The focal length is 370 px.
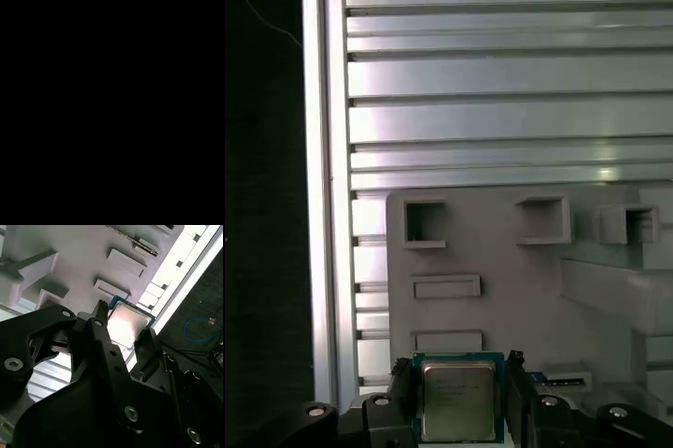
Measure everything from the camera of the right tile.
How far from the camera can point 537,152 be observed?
1.072 feet

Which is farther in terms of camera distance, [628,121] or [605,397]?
[628,121]

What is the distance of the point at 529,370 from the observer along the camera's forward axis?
0.313m

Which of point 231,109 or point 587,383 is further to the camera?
point 231,109

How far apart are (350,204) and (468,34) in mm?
182

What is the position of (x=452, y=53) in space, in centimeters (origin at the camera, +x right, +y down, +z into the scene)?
(0.4, -15.0, 32.7)

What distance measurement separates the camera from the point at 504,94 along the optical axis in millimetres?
327

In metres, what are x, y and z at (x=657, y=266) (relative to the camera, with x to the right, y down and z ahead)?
(0.183, 0.037, 0.330)

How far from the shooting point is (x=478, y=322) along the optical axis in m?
0.312

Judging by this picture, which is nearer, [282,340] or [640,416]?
[640,416]

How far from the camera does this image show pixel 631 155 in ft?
1.087

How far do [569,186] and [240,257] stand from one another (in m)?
1.127

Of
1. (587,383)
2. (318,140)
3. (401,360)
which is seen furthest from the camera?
(318,140)

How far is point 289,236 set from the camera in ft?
3.769

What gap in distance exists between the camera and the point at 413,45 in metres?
0.323

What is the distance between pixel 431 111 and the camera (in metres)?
0.322

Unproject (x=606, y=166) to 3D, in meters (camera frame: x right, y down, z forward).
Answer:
(0.138, -0.050, 0.330)

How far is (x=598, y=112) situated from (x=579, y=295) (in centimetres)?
16.5

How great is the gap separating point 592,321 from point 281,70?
1.223 m

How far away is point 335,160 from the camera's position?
1.038 ft

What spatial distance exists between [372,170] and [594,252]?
203 mm

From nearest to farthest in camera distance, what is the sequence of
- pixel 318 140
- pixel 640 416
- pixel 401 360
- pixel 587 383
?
pixel 640 416 < pixel 401 360 < pixel 587 383 < pixel 318 140

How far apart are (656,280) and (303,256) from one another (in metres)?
1.122
